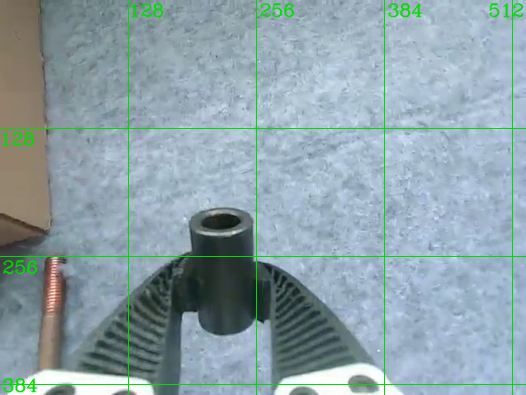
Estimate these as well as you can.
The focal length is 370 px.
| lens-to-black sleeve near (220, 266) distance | 4 inches. |
